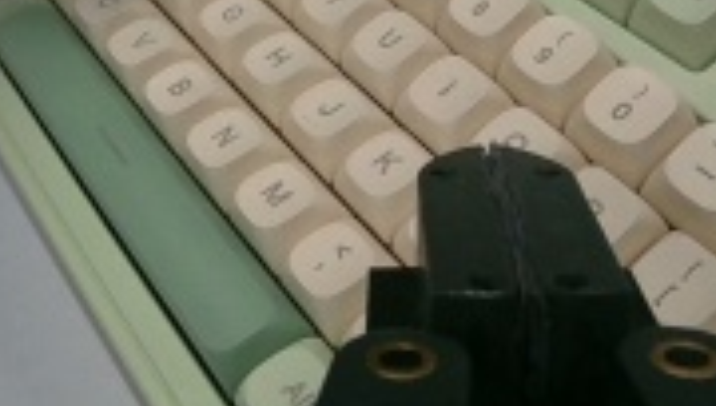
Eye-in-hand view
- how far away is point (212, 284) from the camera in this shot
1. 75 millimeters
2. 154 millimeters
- 2
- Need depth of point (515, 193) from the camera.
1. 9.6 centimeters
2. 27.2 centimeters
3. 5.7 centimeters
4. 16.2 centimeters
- 1
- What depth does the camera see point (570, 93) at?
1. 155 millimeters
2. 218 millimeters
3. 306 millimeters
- 1
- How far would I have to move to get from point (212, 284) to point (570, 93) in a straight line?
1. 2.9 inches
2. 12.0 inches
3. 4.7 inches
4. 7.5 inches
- 1
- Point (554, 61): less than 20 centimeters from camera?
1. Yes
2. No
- 1
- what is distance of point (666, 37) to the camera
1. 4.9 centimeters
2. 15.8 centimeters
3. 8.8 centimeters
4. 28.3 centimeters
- 2
